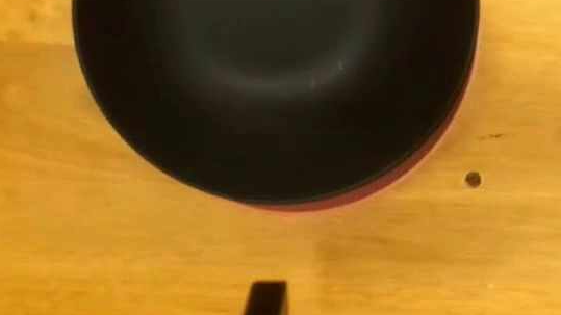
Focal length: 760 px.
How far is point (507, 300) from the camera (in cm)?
45.2
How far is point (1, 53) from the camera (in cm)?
41.5
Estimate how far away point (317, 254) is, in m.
0.447
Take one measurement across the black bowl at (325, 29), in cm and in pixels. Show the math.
Real size: about 18.3 cm
Endpoints: (74, 29), (477, 29)
Size in pixels = 477 - 74 = 403 px
